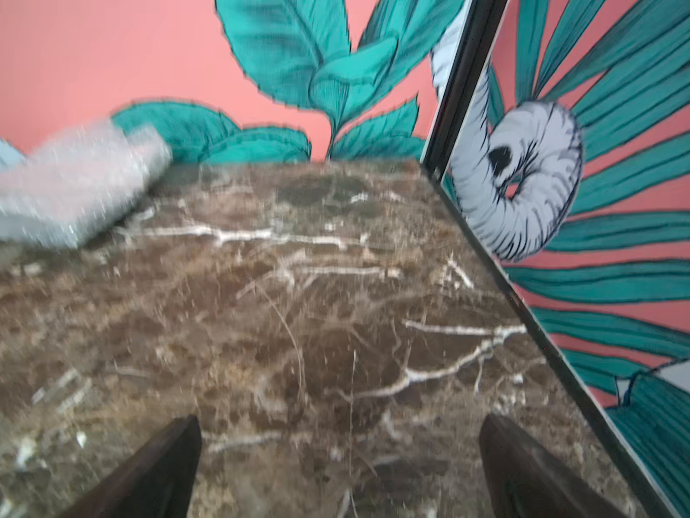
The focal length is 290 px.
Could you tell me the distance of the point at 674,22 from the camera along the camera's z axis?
0.735 feet

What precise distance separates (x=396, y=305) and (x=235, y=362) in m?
0.149

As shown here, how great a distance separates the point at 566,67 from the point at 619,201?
13.5 cm

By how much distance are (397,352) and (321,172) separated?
0.263 m

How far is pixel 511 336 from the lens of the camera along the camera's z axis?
0.884ft

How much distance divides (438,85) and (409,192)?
0.558 feet

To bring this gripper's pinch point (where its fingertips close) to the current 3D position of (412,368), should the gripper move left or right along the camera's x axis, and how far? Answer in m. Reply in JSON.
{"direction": "right", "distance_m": 0.057}

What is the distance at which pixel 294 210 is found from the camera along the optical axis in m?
0.354

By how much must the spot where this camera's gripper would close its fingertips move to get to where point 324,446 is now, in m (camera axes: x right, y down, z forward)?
(-0.012, 0.067, 0.102)

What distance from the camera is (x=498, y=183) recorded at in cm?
39.1

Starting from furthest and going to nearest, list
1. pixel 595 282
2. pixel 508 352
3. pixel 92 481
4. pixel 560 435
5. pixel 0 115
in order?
pixel 0 115 → pixel 595 282 → pixel 508 352 → pixel 560 435 → pixel 92 481

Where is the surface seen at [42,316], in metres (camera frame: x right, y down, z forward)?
(-0.255, 0.045, 0.234)

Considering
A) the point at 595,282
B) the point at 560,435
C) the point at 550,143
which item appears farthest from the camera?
the point at 550,143

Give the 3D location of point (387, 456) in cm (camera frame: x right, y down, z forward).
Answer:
(2.9, 12.6, 19.7)

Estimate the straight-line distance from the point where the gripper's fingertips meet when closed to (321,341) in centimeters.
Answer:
15.4

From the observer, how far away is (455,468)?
0.645 feet

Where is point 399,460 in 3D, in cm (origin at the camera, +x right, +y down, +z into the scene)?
(3.7, 12.8, 19.6)

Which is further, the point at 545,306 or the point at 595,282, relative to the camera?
the point at 545,306

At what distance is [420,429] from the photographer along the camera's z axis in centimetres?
21.0

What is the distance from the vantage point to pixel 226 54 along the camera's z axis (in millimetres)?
362

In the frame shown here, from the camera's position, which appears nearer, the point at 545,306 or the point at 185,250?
the point at 185,250

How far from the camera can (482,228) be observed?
0.425 metres

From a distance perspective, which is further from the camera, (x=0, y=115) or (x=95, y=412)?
(x=0, y=115)

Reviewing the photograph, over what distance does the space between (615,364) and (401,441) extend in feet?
0.710

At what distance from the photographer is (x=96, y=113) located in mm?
366

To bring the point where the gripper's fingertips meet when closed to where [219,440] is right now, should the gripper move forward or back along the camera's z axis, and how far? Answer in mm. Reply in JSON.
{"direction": "forward", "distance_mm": 98}

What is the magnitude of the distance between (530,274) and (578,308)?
0.061m
